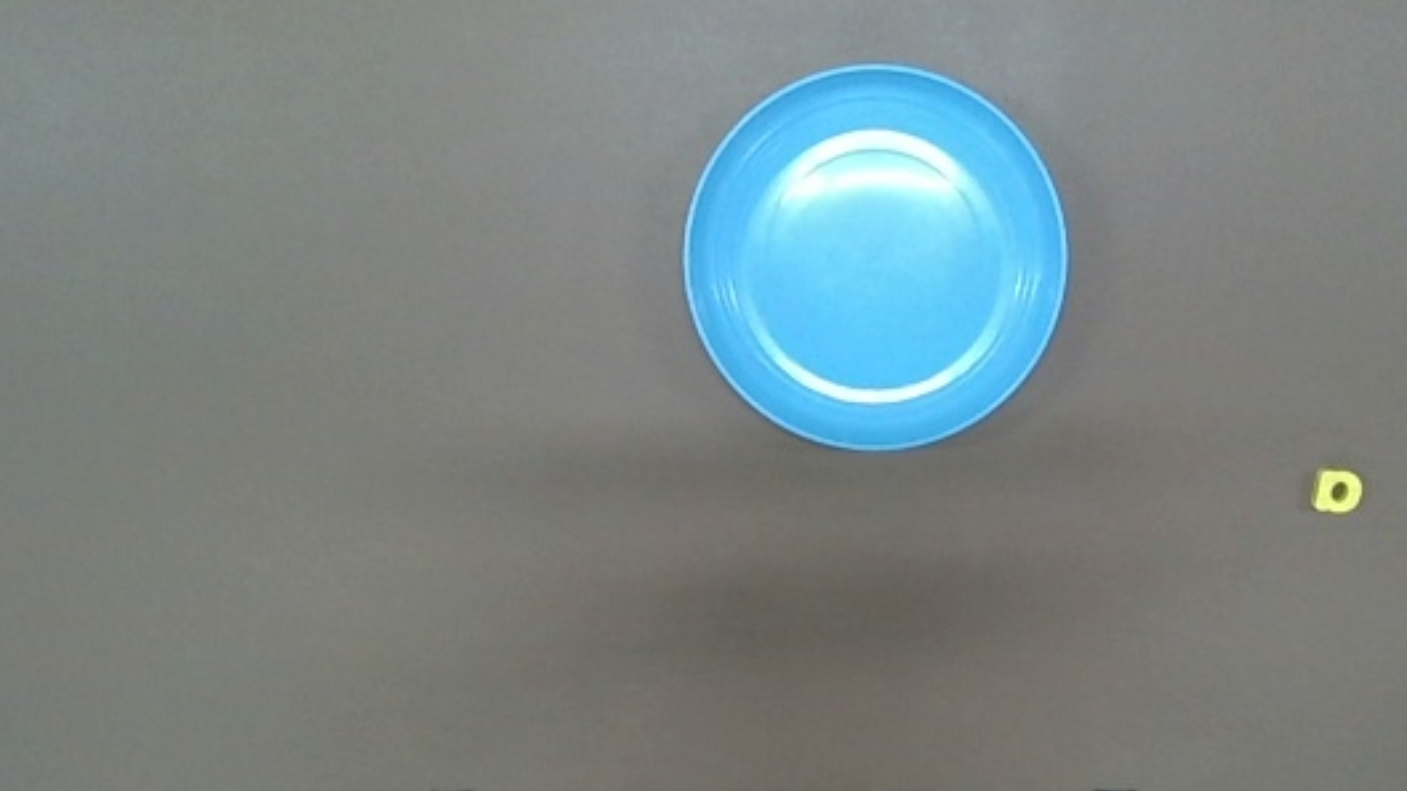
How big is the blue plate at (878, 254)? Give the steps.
Real size ≈ 19.6 cm
Edges: (876, 67), (876, 448)
Apparent size = 448 - 67 = 381 px
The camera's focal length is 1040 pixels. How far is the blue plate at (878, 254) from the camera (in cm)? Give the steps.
Depth = focal length × real size / apparent size = 1040 × 19.6 / 381 = 53.5 cm
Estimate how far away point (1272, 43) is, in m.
0.535
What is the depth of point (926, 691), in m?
0.600
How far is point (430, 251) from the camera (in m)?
0.550
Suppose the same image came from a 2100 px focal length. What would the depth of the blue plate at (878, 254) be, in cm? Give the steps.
Depth = focal length × real size / apparent size = 2100 × 19.6 / 381 = 108.0 cm
